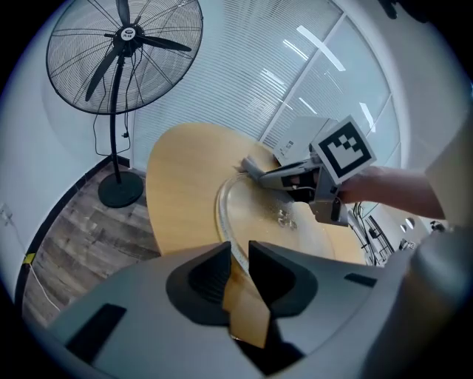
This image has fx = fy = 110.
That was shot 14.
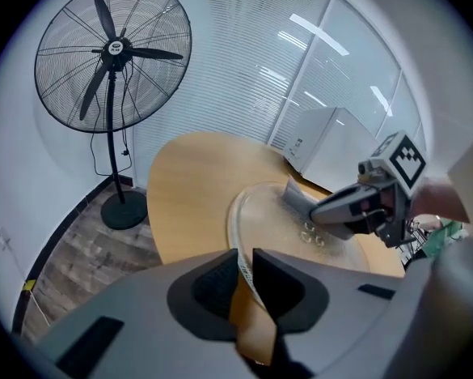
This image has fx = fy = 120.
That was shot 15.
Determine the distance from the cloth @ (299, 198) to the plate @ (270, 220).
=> 71 mm
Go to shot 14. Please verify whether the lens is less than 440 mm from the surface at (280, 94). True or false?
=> false
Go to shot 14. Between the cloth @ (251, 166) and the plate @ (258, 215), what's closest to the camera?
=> the plate
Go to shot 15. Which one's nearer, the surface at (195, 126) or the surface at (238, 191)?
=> the surface at (238, 191)
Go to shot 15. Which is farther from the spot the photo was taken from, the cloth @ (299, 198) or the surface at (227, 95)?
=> the surface at (227, 95)
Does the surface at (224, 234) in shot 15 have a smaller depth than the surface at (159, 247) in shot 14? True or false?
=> false
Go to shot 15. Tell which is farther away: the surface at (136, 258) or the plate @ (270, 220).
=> the surface at (136, 258)
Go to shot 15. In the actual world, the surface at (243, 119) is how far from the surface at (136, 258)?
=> 1186 mm
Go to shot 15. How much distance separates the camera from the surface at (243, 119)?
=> 805 mm
